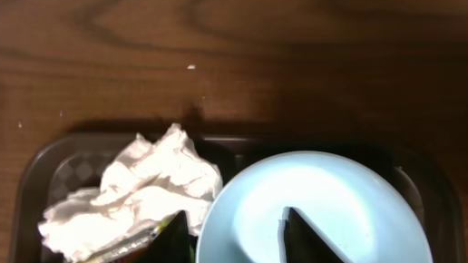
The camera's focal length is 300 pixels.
The approach-axis offset between the TCP and the bowl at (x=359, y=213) is 6.6 centimetres.
The approach-axis offset between the TCP and the white napkin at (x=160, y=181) is 8.2 centimetres.
The lateral move that lines the hand up with the white napkin is 4.5 centimetres left.
I need to move sideways to line up with the bowl, and the move is 7.6 centimetres right.
